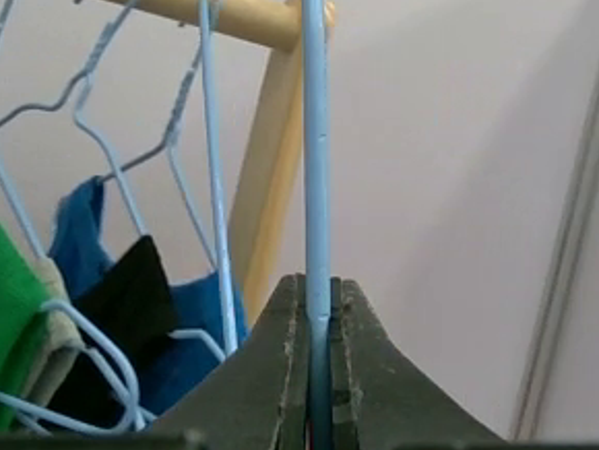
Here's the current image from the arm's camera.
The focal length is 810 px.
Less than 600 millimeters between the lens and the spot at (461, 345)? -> Nope.
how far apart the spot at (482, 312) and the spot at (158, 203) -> About 497 millimeters, straight-line.
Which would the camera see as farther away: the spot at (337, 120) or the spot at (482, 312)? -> The spot at (482, 312), by depth.
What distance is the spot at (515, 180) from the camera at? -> It's about 1089 millimeters away.
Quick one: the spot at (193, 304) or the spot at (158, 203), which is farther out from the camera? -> The farther one is the spot at (158, 203).
